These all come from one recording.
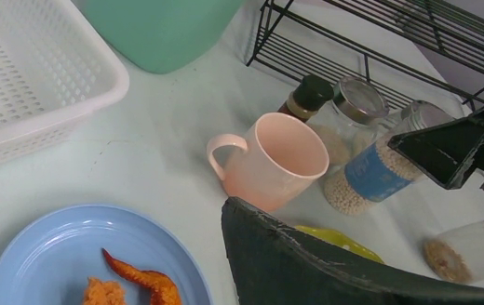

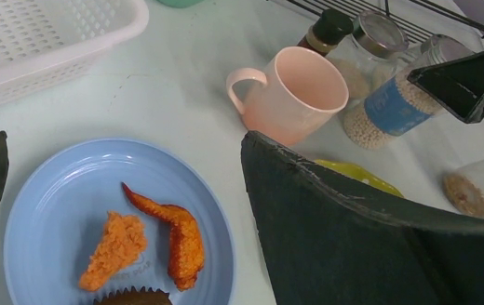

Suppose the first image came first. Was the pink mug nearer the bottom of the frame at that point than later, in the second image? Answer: yes
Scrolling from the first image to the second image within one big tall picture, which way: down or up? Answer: down
